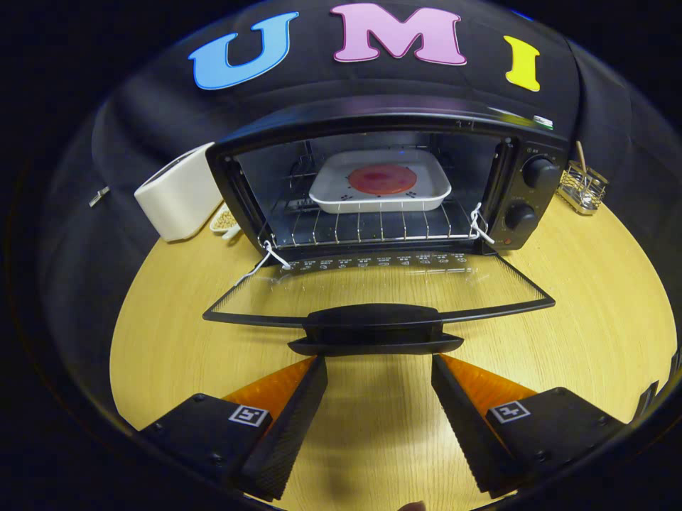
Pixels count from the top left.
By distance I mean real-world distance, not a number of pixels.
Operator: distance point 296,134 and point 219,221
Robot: 33.3 cm
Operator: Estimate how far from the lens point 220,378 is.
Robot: 20.8 cm
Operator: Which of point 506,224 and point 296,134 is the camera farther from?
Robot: Point 506,224
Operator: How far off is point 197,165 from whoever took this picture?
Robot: 39.3 cm
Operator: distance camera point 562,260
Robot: 21.6 cm
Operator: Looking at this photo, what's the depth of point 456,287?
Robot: 23.7 cm
